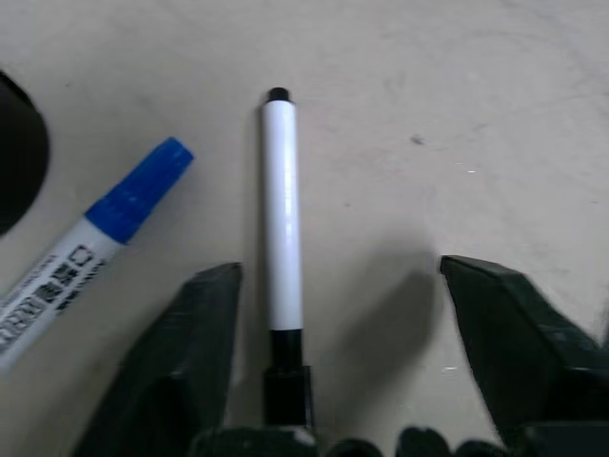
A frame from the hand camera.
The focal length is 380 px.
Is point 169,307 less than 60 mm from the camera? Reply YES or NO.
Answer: NO
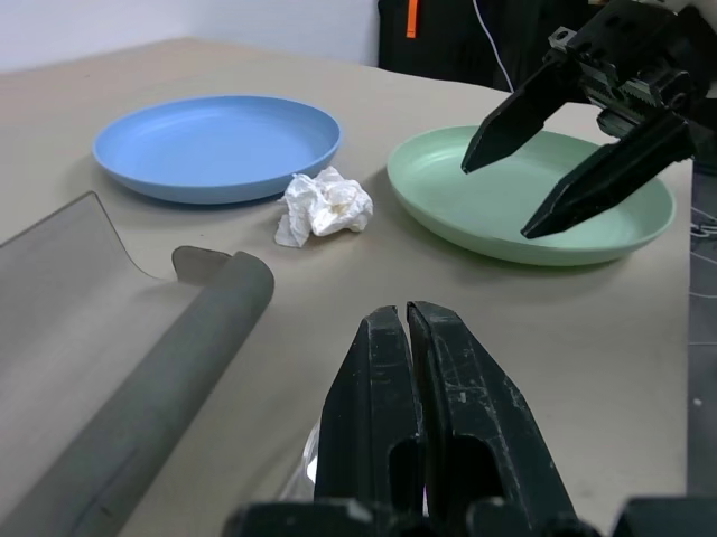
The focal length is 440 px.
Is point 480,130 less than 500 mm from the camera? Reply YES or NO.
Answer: YES
